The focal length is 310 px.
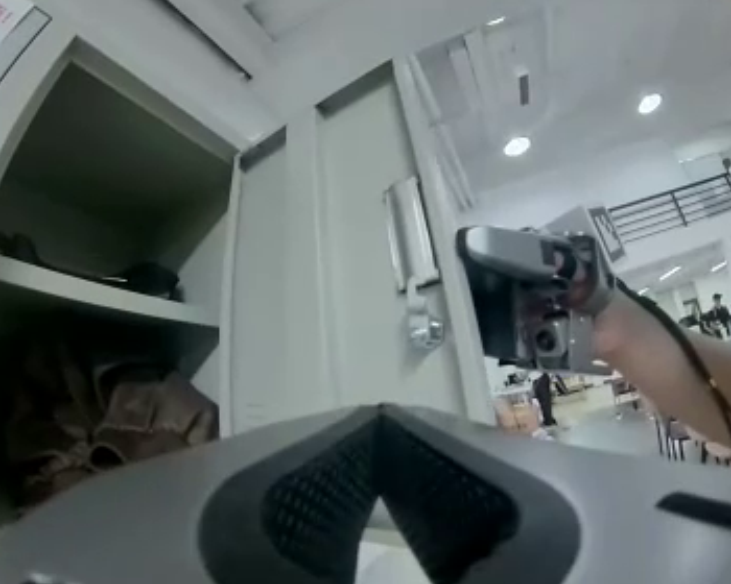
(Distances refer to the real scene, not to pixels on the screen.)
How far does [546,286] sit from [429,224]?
0.364ft

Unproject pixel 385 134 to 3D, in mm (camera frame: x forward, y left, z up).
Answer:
(270, -18, 147)

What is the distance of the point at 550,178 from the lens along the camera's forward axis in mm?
5555

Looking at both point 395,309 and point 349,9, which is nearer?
point 395,309

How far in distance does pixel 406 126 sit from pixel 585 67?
5.27 metres

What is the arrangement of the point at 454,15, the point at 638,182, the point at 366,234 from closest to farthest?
the point at 366,234, the point at 454,15, the point at 638,182

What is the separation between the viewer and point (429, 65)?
3528mm

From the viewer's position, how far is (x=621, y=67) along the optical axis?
3135 mm

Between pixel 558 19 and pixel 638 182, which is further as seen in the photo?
pixel 638 182

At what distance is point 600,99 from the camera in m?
3.76

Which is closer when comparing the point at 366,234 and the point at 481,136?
the point at 366,234

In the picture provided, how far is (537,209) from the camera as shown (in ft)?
18.52

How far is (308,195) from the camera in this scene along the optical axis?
0.29 meters

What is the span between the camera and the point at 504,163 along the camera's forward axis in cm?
540.2

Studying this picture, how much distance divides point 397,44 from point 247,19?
63.3 cm

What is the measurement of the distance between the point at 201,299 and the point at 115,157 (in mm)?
229

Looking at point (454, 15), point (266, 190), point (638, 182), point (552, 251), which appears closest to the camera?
point (552, 251)

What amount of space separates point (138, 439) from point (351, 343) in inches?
8.84

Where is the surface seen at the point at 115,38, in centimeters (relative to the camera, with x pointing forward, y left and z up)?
(58.2, 72.0, 69.3)

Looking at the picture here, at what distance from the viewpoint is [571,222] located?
0.24 meters

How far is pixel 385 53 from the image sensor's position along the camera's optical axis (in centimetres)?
98.2

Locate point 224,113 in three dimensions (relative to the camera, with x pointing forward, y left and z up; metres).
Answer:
(0.967, 0.512, 0.629)

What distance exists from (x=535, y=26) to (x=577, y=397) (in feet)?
18.12
